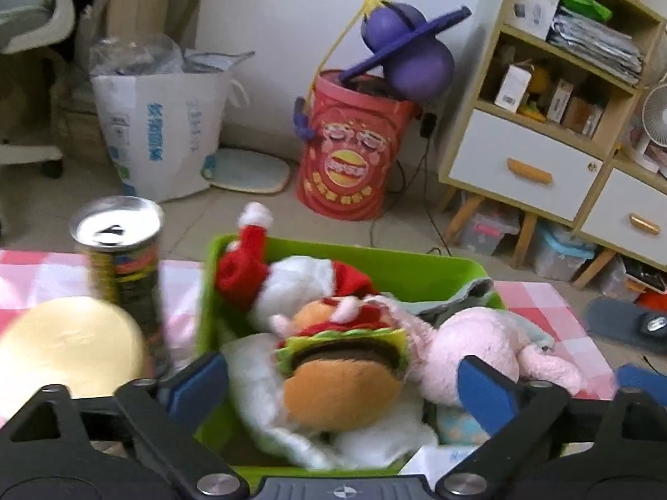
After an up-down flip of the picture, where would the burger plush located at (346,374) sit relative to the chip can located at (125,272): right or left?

right

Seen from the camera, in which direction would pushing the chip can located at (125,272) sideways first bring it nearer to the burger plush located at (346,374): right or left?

right

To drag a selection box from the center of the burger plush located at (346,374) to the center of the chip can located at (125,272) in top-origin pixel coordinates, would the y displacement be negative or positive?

negative

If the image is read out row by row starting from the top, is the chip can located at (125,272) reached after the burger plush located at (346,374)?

no

